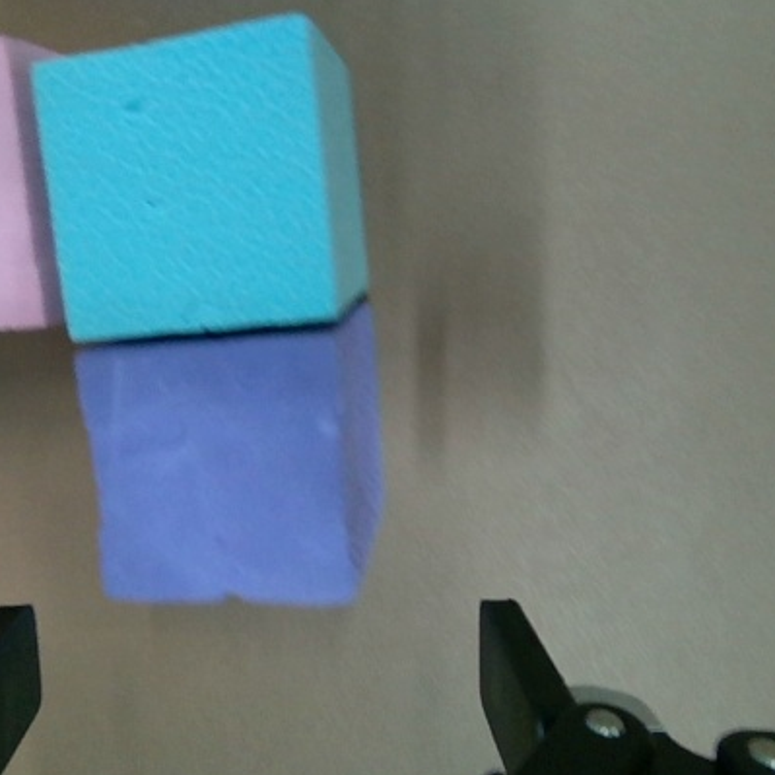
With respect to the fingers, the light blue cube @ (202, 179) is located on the left.
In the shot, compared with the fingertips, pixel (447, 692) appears lower.
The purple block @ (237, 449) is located 3.6 cm from the end effector's fingertips.
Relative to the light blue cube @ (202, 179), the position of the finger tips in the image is lower.
